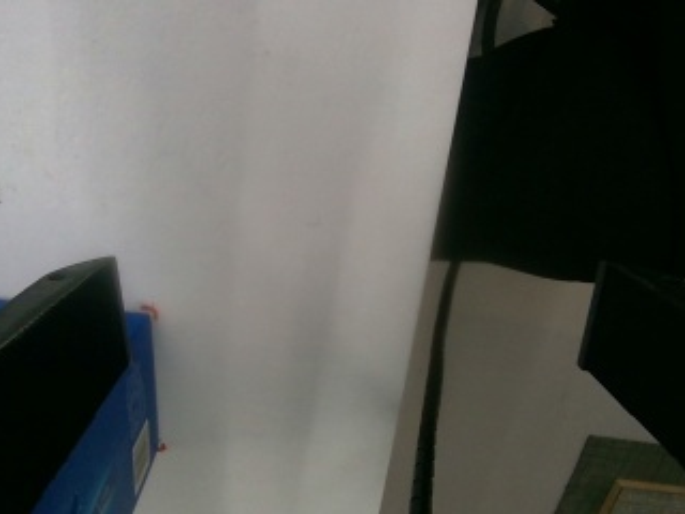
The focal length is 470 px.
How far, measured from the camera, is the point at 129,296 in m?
0.242

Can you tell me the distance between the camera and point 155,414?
0.263m

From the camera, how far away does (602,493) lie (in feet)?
3.872

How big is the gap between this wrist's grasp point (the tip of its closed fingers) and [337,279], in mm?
131

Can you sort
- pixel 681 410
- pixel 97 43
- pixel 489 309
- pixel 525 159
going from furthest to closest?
pixel 489 309
pixel 525 159
pixel 97 43
pixel 681 410

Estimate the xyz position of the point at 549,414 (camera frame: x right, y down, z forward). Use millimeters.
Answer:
(464, 356, 1085)

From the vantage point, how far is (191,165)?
0.220 meters

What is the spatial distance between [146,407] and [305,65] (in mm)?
196

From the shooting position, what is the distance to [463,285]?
3.114 ft

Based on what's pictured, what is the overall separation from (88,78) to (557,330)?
101.1 cm

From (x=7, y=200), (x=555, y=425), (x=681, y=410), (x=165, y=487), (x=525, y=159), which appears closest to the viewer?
(x=681, y=410)

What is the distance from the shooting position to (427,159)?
0.740 ft

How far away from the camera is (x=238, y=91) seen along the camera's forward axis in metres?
0.209

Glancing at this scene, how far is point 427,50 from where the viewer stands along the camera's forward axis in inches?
8.22

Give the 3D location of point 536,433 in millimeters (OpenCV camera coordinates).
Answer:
(444, 407, 1103)

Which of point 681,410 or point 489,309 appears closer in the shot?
point 681,410

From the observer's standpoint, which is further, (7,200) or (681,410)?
(7,200)

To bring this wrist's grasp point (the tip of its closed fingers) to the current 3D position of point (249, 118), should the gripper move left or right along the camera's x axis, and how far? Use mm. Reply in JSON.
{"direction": "left", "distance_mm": 44}

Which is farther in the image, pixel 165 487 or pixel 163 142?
pixel 165 487

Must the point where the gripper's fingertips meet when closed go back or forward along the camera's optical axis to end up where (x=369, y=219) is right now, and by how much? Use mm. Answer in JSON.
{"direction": "forward", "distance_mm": 121}

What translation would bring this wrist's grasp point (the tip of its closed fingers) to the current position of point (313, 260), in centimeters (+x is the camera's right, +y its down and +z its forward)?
(-1.6, -0.6, 12.7)

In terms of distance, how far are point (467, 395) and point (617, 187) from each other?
2.610ft

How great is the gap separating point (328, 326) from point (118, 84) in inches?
6.24

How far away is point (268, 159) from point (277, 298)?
0.074 m

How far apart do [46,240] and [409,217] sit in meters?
0.187

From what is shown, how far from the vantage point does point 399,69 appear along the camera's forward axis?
0.211 m

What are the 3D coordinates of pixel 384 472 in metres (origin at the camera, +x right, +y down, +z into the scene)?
(0.025, 0.135, 0.293)
